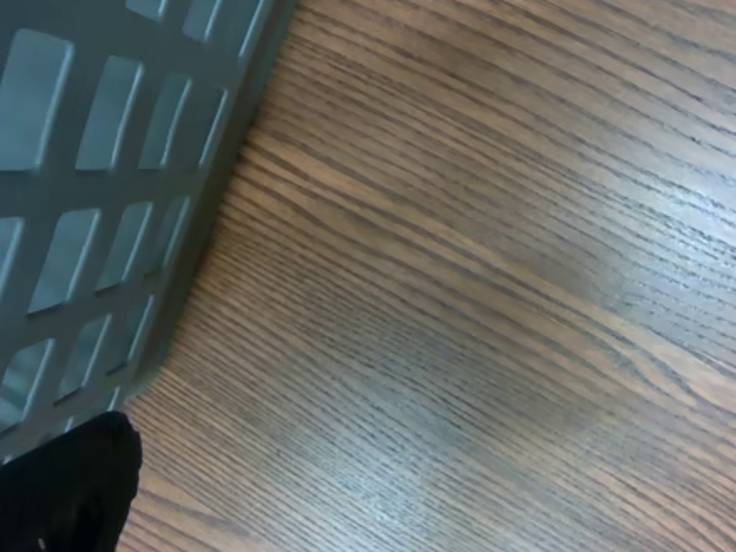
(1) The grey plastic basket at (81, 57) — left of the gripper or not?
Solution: yes
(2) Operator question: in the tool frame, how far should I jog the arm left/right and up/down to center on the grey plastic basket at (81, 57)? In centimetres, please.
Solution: left by 6.9 / up by 6.0
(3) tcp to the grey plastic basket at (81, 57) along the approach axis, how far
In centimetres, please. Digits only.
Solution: 4.4
